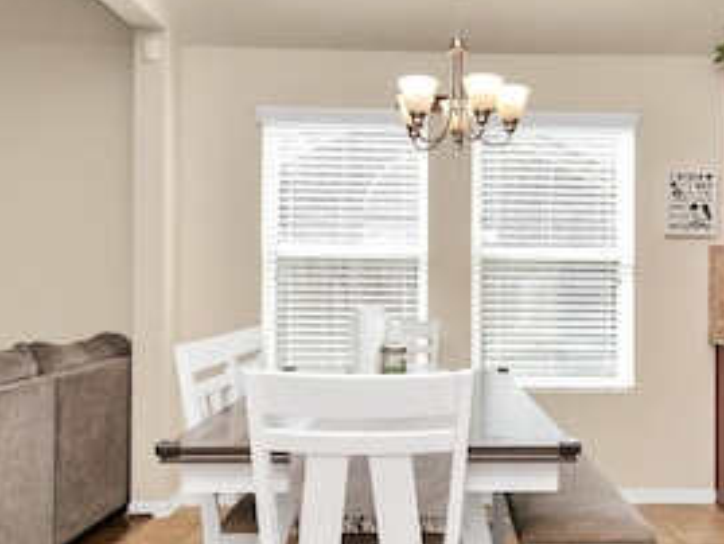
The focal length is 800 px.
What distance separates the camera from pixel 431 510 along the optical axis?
1.91 m

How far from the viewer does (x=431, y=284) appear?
416 cm

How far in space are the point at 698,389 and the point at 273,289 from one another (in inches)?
90.5

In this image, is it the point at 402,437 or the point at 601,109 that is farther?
the point at 601,109

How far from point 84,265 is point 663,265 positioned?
3.15 metres

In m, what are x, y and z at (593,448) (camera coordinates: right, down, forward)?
(1.23, 0.93, 4.07)

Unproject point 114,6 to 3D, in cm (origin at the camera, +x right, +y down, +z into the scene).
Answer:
(-110, -120, 380)

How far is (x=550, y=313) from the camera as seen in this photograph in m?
4.13

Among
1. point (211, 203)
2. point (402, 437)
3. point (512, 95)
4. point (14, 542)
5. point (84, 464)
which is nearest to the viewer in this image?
point (402, 437)

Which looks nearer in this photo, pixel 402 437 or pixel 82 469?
pixel 402 437

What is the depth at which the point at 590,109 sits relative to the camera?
4.09m

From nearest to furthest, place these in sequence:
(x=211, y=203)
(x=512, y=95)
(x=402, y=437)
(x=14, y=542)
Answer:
(x=402, y=437) → (x=512, y=95) → (x=14, y=542) → (x=211, y=203)

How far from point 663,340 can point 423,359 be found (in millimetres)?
1456

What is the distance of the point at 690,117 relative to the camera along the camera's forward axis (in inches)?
159

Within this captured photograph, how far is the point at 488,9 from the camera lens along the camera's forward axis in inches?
154

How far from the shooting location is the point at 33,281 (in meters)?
4.63

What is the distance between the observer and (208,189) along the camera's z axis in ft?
14.0

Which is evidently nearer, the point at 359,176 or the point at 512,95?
the point at 512,95

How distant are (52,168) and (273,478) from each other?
329 centimetres

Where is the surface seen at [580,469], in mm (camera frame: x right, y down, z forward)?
(762, 686, 2680)

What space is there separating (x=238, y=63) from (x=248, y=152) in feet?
1.52

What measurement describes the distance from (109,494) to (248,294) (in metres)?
1.16

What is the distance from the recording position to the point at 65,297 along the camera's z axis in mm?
4621
